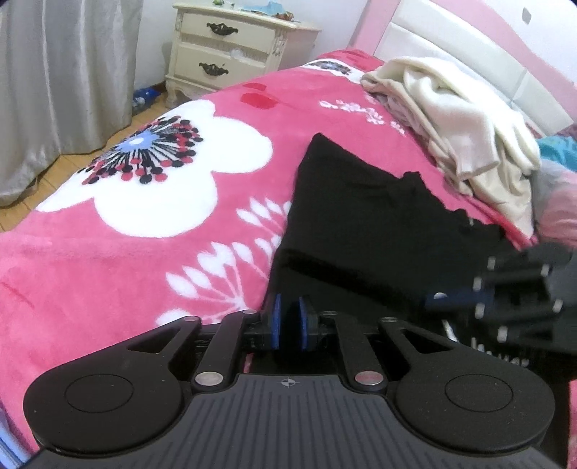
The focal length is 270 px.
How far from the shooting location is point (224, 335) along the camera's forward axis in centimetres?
8.5

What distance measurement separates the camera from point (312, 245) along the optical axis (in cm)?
19.5

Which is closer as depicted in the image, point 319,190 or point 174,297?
point 174,297

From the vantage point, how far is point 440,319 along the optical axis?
181 mm

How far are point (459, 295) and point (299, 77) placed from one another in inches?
18.60

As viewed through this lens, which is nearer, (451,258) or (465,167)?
(451,258)

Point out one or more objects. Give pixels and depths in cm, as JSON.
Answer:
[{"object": "cream nightstand", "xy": [230, 47], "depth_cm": 84.3}, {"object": "wooden floor", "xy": [72, 161], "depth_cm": 76.7}, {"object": "black garment", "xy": [363, 223], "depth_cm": 23.2}, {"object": "white padded headboard", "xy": [468, 50], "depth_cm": 73.7}]

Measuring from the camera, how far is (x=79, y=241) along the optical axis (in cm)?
14.3

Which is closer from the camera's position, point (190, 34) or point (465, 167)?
point (465, 167)

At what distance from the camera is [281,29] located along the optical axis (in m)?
0.745

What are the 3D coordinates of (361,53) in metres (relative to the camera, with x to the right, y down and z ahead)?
(0.283, -0.708, 0.850)

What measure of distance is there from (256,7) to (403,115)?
834 mm

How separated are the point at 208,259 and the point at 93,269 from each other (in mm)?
78

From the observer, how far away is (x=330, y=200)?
24.0 cm

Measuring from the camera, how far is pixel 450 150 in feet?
1.258

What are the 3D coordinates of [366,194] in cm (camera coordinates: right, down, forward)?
(7.9, -4.2, 26.5)

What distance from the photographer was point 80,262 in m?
0.134

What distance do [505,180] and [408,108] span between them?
9.90 inches
